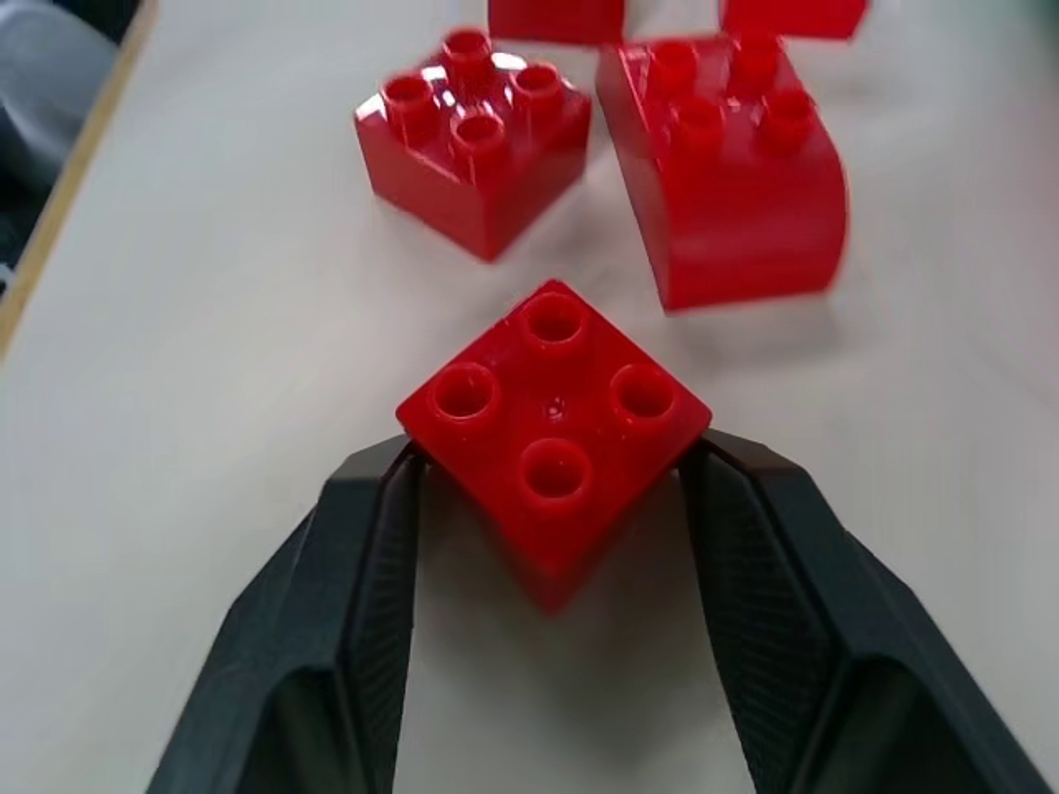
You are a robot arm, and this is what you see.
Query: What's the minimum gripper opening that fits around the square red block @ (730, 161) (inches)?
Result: Side to side, the width of the square red block @ (730, 161) is about 1.5 in.
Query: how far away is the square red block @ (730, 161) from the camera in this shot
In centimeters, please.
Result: Looking through the camera, the square red block @ (730, 161) is about 10.8 cm away.
